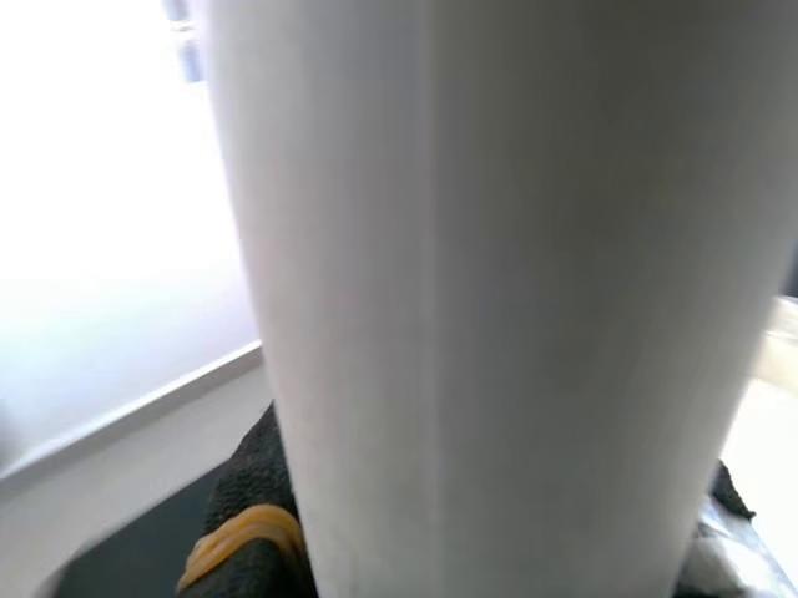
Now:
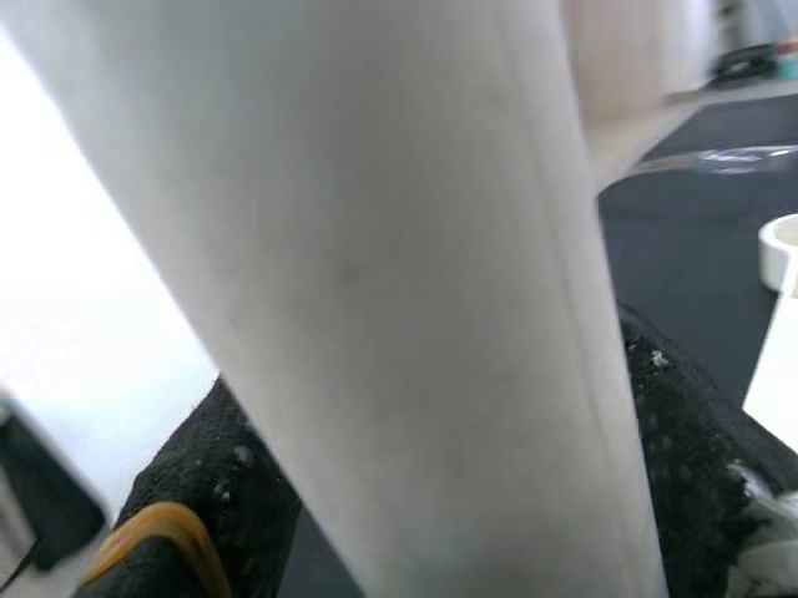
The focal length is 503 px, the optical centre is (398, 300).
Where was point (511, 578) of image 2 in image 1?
out of view
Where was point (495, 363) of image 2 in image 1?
out of view
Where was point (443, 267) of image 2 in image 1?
out of view
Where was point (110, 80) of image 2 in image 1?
out of view
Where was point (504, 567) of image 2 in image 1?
out of view
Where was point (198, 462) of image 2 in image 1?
on the gripper
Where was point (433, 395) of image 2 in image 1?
out of view
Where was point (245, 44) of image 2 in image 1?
out of view
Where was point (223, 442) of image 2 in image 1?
on the gripper
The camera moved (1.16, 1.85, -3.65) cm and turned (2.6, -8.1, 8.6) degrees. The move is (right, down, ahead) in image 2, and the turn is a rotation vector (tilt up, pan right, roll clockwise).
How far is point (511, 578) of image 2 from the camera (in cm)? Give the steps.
In image 1: out of view, so can't triangulate
Estimated depth: about 5.8 cm
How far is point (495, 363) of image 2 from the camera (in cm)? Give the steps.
In image 1: out of view, so can't triangulate
Estimated depth: about 5.4 cm
